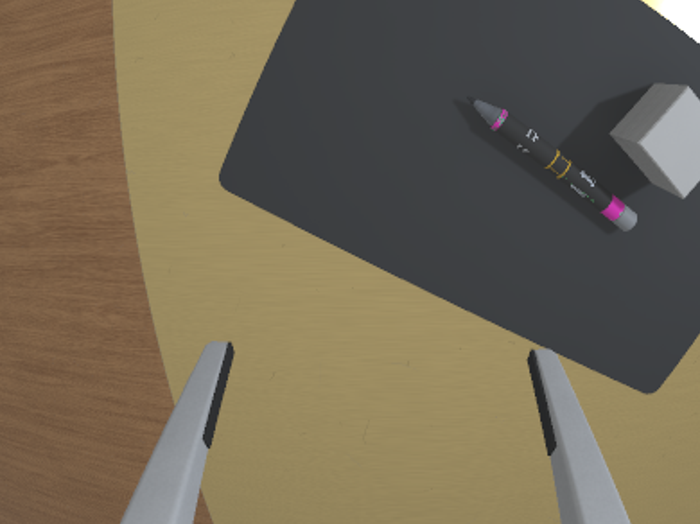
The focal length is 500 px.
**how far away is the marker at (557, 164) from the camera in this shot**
Roughly 270 mm

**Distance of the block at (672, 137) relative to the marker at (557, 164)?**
Roughly 70 mm

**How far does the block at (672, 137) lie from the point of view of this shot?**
Roughly 225 mm

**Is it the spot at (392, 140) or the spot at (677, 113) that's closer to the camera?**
The spot at (677, 113)

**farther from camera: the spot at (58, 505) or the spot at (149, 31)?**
The spot at (58, 505)

